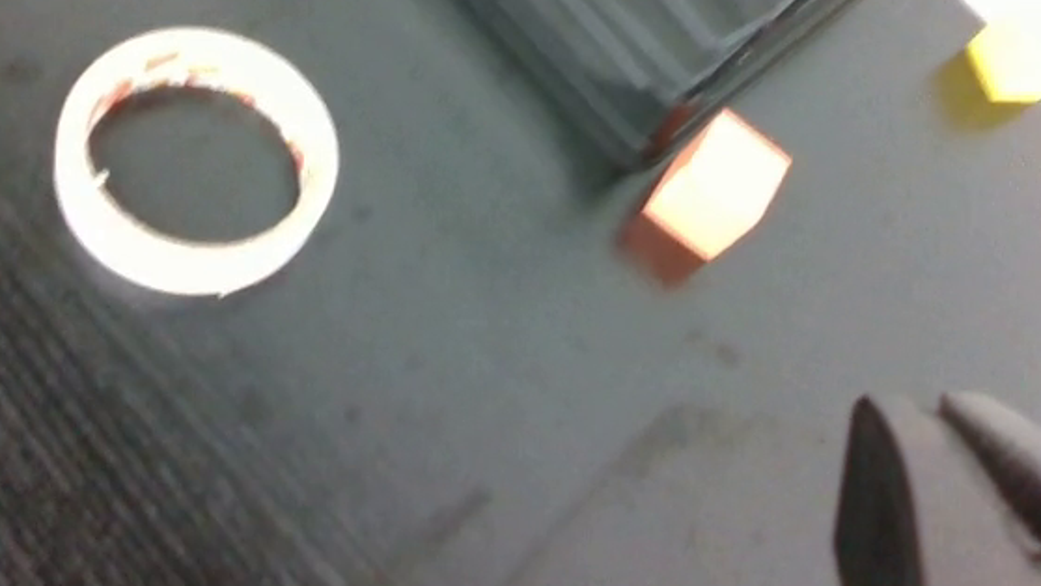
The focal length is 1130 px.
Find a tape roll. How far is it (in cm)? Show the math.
Position in the image: (181, 56)
Opposite edges: (59, 128), (330, 196)
Span in the image = √((330 − 59)² + (196 − 128)²) = 279 px
True span ≈ 9.3 cm
Depth = focal length × true span / span in the image = 1130 × 9.3 / 279 = 37.7 cm
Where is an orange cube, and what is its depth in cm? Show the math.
Position in the image: (717, 189)
Opposite edges: (653, 273), (760, 132)
Span in the image = √((760 − 653)² + (273 − 132)²) = 177 px
True span ≈ 7.3 cm
Depth = focal length × true span / span in the image = 1130 × 7.3 / 177 = 46.6 cm
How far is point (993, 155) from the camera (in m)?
0.582
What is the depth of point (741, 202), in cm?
45.3
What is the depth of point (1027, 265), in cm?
55.4
